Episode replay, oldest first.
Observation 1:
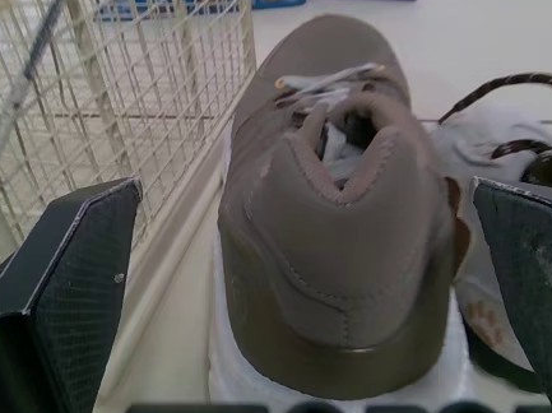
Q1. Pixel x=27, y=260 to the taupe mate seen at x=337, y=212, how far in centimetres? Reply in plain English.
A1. A string stretched from pixel x=27, y=260 to the taupe mate seen at x=337, y=212 would measure 5.2 centimetres.

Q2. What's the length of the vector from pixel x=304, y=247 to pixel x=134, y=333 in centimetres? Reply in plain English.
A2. The segment joining pixel x=304, y=247 and pixel x=134, y=333 has a length of 13.1 centimetres.

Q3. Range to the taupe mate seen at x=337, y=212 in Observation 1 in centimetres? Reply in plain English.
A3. Seen from the camera, the taupe mate seen at x=337, y=212 in Observation 1 lies at a depth of 9.2 centimetres.

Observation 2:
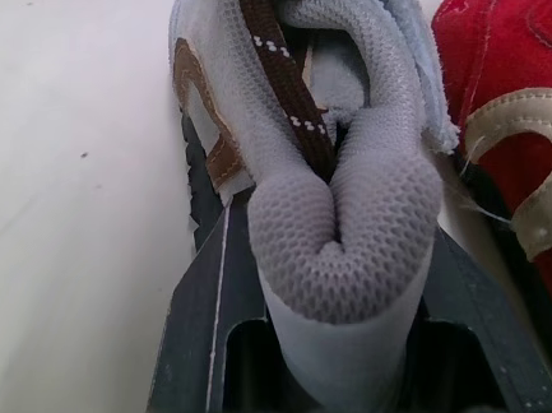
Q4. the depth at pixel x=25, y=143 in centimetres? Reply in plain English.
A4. Measured from the camera, pixel x=25, y=143 is 15.9 centimetres away.

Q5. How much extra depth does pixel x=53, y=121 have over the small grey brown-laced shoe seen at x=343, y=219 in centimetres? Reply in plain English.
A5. Behind the small grey brown-laced shoe seen at x=343, y=219, at a greater camera distance, sits pixel x=53, y=121, by 10.3 centimetres.

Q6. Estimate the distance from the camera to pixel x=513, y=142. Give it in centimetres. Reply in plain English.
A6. Along the camera's viewing axis, pixel x=513, y=142 is 11.4 centimetres out.

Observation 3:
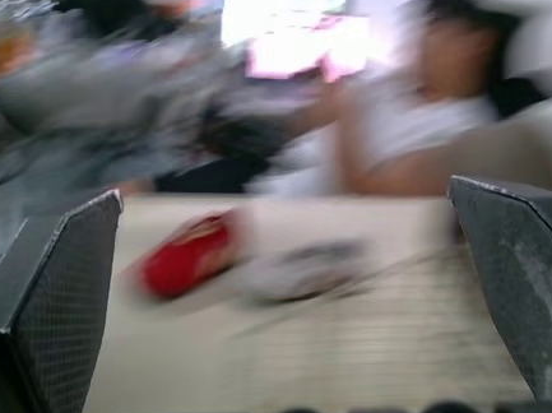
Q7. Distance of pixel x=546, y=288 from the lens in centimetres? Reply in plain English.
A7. Pixel x=546, y=288 lies at roughly 7.4 centimetres from the camera.

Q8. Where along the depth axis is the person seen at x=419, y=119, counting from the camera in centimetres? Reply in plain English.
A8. As far as I can tell, the person seen at x=419, y=119 is 102.0 centimetres from the camera.

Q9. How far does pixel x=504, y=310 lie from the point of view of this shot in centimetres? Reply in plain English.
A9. In this image, the depth of pixel x=504, y=310 is roughly 8.5 centimetres.

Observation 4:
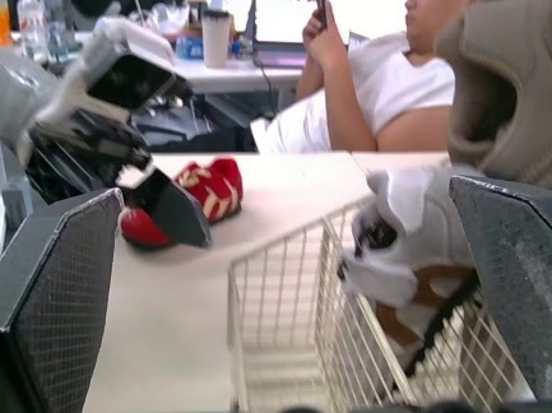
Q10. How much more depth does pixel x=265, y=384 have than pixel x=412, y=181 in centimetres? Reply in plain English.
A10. Relative to the camera, pixel x=265, y=384 is deeper than pixel x=412, y=181 by 16.8 centimetres.

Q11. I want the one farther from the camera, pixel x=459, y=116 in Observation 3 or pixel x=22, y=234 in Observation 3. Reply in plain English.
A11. Of pixel x=459, y=116 in Observation 3 and pixel x=22, y=234 in Observation 3, the one with the larger depth is pixel x=459, y=116 in Observation 3.

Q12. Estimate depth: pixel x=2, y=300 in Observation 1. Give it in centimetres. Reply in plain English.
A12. The z-distance from the camera to pixel x=2, y=300 in Observation 1 is 6.0 centimetres.

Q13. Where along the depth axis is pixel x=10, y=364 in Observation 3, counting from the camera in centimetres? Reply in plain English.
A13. The z-distance from the camera to pixel x=10, y=364 in Observation 3 is 6.1 centimetres.

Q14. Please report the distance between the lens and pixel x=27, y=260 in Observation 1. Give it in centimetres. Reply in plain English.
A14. Pixel x=27, y=260 in Observation 1 is at a depth of 6.6 centimetres.

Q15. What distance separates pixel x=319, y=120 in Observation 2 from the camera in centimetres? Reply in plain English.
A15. The distance between the lens and pixel x=319, y=120 in Observation 2 is 7.0 centimetres.

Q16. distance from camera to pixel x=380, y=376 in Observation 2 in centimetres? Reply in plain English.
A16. Relative to the camera, pixel x=380, y=376 in Observation 2 sits at a depth of 6.5 centimetres.

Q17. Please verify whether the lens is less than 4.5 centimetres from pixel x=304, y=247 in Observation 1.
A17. no

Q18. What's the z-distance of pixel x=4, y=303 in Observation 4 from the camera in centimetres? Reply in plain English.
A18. Pixel x=4, y=303 in Observation 4 lies at roughly 6.1 centimetres from the camera.

